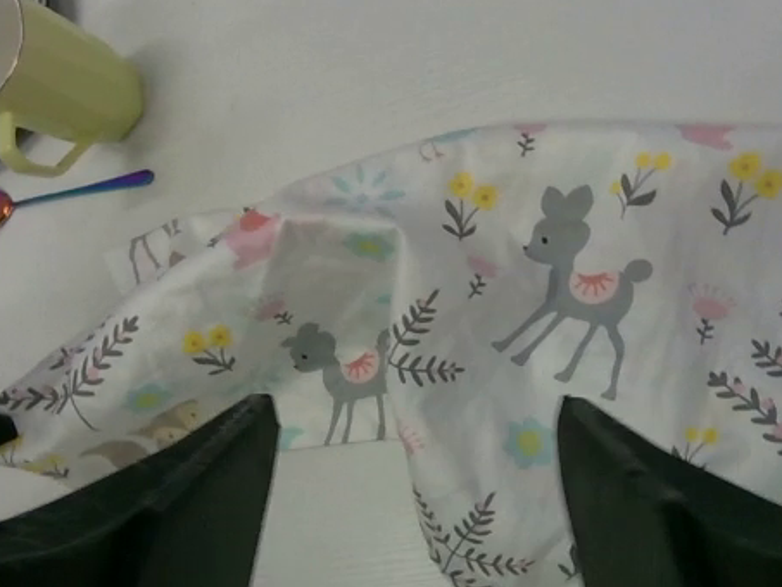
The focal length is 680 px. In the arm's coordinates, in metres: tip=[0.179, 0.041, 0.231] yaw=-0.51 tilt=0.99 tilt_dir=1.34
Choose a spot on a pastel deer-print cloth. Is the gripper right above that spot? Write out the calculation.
Pastel deer-print cloth: pixel (592, 294)
Spot straight below the gripper: (591, 379)
Gap right in the picture ≈ 0.002 m
Gap up in the picture ≈ 0.045 m
Picture right, in the arm's axes = (cos(yaw), sin(yaw)) = (cos(-0.51), sin(-0.51)) = (0.873, -0.488)
Picture up, in the arm's axes = (-sin(yaw), cos(yaw)) = (0.488, 0.873)
Move = gap right * picture right + gap up * picture up = 0.002 * (0.873, -0.488) + 0.045 * (0.488, 0.873) = (0.024, 0.038) m
New position = tip + move = (0.179, 0.041) + (0.024, 0.038) = (0.203, 0.079) m
Length of the move = sqrt(0.024^2 + 0.038^2) = 0.045 m
Lined up (within 0.02 m)? 0.045 >= 0.02, so no
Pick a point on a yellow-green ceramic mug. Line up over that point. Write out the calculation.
Yellow-green ceramic mug: pixel (49, 78)
Spot straight below the gripper: (591, 379)
Gap right in the picture ≈ -0.319 m
Gap up in the picture ≈ 0.188 m
Picture right, in the arm's axes = (cos(yaw), sin(yaw)) = (cos(-0.51), sin(-0.51)) = (0.873, -0.488)
Picture up, in the arm's axes = (-sin(yaw), cos(yaw)) = (0.488, 0.873)
Move = gap right * picture right + gap up * picture up = -0.319 * (0.873, -0.488) + 0.188 * (0.488, 0.873) = (-0.187, 0.320) m
New position = tip + move = (0.179, 0.041) + (-0.187, 0.320) = (-0.008, 0.361) m
Length of the move = sqrt((-0.187)^2 + 0.320^2) = 0.371 m
Already lined up (within 0.02 m)? 0.371 >= 0.02, so no
